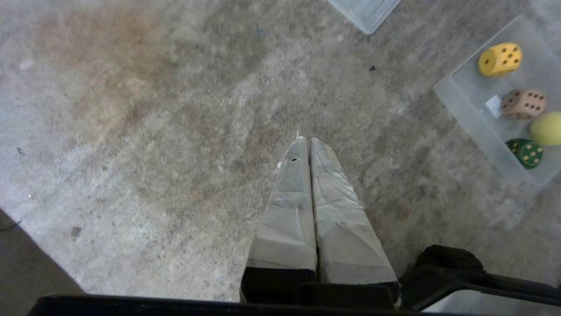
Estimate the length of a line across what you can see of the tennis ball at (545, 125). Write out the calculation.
Real span ≈ 6.2 cm
Opposite edges: (545, 113), (545, 145)
Apparent span = 145 - 113 = 32 px
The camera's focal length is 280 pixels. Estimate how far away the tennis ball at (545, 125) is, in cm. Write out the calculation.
Distance from the camera = focal length * real span / apparent span = 280 * 6.2 / 32 = 54.2 cm
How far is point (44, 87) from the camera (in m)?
0.561
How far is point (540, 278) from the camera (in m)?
0.595
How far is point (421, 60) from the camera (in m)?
0.584
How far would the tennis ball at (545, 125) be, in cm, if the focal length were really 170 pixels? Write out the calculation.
Distance from the camera = focal length * real span / apparent span = 170 * 6.2 / 32 = 32.9 cm
